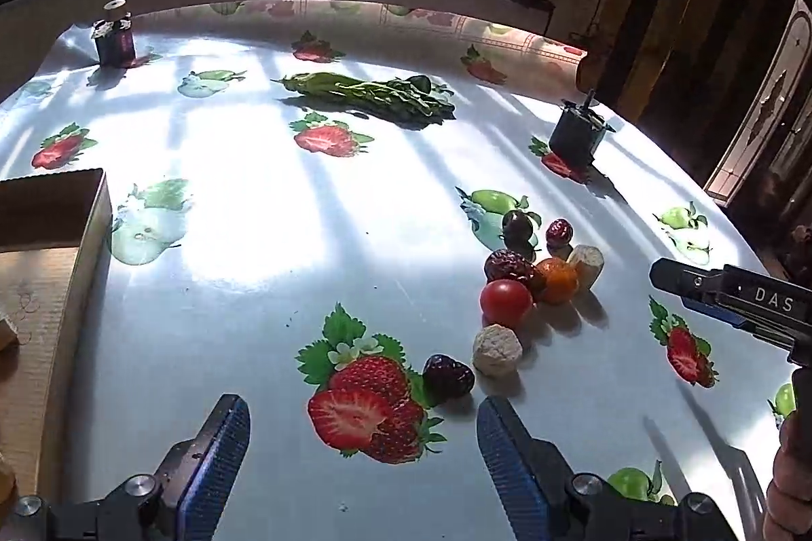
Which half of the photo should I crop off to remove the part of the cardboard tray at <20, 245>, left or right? Left.
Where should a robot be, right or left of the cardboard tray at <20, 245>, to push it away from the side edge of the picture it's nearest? Left.
